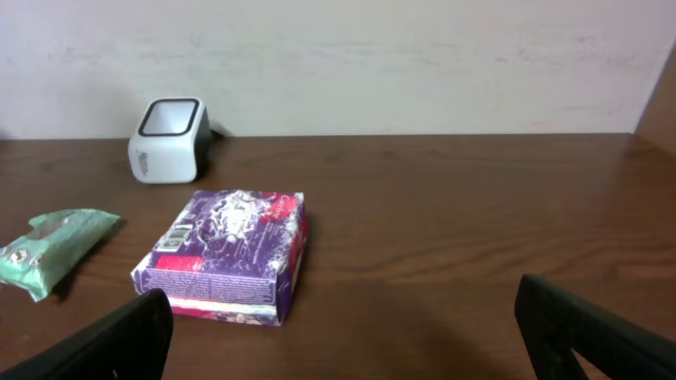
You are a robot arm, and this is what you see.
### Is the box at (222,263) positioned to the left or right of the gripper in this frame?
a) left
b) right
a)

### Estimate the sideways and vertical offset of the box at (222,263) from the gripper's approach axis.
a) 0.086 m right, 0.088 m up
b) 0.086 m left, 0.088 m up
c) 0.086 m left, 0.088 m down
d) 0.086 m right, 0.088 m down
c)

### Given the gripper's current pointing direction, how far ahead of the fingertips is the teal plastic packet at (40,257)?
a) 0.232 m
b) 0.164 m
b)

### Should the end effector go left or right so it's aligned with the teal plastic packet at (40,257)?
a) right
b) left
b)

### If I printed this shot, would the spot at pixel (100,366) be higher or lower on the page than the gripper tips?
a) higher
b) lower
b)

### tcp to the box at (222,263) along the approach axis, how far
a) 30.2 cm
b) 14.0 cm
b)

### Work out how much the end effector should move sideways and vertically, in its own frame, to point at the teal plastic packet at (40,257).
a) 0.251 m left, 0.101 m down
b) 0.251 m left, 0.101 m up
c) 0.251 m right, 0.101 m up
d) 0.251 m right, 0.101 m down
a)

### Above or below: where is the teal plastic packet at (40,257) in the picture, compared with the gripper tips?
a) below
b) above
b)

